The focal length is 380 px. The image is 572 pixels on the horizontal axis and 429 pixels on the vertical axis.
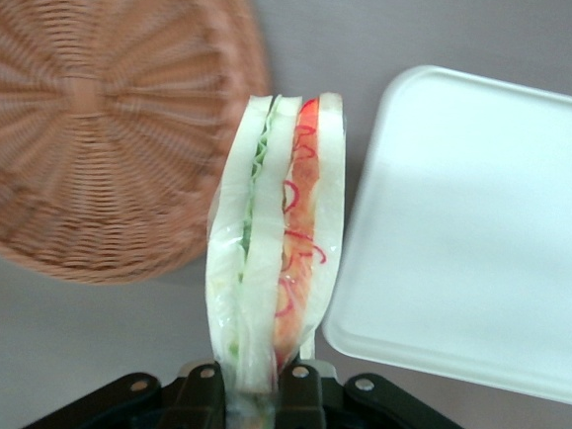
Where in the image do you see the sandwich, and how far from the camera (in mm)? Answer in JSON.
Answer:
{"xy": [277, 234], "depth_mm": 132}

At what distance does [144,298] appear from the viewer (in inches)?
14.91

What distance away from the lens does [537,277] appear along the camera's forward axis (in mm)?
334

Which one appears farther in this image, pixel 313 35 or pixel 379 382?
pixel 313 35

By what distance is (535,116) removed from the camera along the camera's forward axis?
0.294m

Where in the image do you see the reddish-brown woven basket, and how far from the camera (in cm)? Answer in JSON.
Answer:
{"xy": [95, 126], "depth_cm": 31.3}

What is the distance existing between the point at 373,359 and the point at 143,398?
0.307m

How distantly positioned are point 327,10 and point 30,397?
50.2cm

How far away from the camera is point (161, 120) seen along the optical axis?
0.307 meters

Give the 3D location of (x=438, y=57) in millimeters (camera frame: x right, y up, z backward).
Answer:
(116, 119, -289)

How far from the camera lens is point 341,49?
29.3 cm

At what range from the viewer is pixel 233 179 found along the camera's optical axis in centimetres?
14.5

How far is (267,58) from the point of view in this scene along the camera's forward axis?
0.299 m

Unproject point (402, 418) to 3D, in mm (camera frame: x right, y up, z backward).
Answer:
(29, -51, -93)

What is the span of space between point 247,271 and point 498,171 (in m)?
0.266

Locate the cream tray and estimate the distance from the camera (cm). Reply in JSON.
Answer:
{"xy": [489, 234], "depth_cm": 32.7}

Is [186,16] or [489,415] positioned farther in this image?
[489,415]

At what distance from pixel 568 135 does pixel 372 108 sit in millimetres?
155

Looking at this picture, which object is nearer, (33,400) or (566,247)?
(566,247)

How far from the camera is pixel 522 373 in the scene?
367mm
